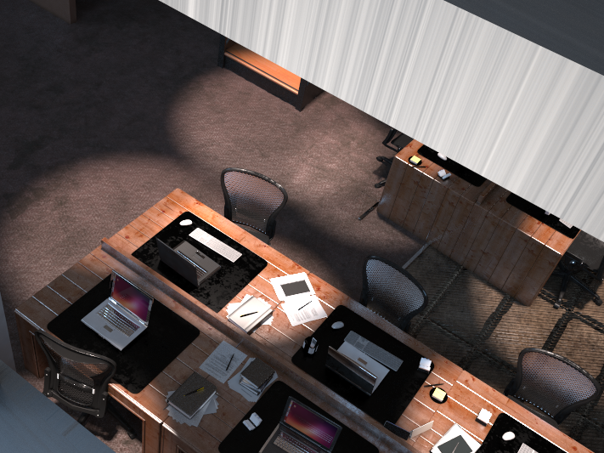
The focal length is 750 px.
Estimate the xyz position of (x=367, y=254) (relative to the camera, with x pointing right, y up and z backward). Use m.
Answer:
(0.62, -0.27, -7.18)

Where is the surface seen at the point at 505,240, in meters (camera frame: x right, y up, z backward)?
(1.83, -0.13, -6.82)

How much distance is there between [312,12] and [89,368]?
5.03 meters

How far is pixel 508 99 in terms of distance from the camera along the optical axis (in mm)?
277

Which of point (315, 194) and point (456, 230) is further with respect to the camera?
point (315, 194)

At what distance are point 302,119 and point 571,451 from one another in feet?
15.3

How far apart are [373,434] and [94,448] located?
421 centimetres

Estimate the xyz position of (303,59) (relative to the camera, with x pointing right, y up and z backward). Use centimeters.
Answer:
(0, 7, -32)

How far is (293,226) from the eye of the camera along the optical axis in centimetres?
728

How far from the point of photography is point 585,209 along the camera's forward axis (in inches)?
11.1

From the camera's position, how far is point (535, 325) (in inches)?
272

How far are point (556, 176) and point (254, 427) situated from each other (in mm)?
4795

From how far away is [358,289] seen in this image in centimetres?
685

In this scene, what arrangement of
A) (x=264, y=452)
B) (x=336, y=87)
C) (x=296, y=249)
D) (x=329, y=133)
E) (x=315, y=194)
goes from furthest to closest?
(x=329, y=133) > (x=315, y=194) > (x=296, y=249) > (x=264, y=452) > (x=336, y=87)

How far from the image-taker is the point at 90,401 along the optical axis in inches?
201

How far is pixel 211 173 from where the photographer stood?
7598 mm

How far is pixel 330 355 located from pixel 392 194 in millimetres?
2611

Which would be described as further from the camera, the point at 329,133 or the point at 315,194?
the point at 329,133

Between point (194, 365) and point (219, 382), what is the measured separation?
8.4 inches

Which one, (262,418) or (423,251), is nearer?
(262,418)

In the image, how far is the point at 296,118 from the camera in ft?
27.7

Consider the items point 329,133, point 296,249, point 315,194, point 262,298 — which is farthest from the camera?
point 329,133

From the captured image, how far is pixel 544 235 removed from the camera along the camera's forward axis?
6664 mm
